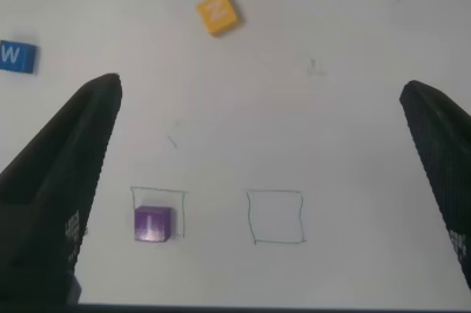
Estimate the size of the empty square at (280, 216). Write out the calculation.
Actual size ~ 4.8 cm
Opposite edges: (248, 216), (301, 216)
Apparent size = 301 - 248 = 53 px
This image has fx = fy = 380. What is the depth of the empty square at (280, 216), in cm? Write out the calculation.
Distance from the camera = focal length * actual size / apparent size = 380 * 4.8 / 53 = 34.4 cm
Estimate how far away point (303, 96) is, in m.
0.34
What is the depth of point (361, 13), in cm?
33.3
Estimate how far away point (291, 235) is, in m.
0.34
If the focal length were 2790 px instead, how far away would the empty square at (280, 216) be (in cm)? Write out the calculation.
Distance from the camera = focal length * actual size / apparent size = 2790 * 4.8 / 53 = 252.7 cm
